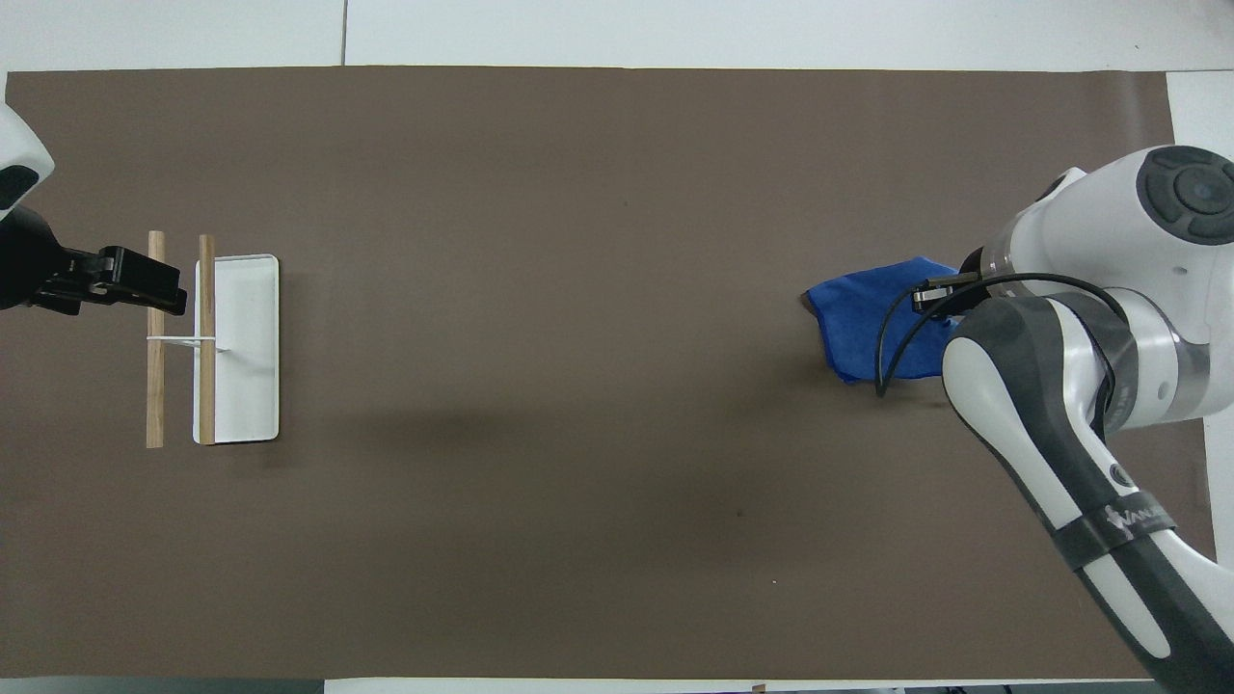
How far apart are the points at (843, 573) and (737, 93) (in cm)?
64.1
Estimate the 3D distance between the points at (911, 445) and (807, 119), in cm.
45.1
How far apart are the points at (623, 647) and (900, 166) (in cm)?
71.9
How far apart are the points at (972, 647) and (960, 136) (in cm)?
65.7
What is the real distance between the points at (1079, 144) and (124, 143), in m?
1.280
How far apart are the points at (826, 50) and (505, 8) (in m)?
0.447
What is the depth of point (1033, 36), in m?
0.912
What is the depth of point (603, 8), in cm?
91.6
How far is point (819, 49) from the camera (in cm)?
90.7
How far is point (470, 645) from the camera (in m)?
0.816
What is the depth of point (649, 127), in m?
0.888
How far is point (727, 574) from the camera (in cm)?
82.6
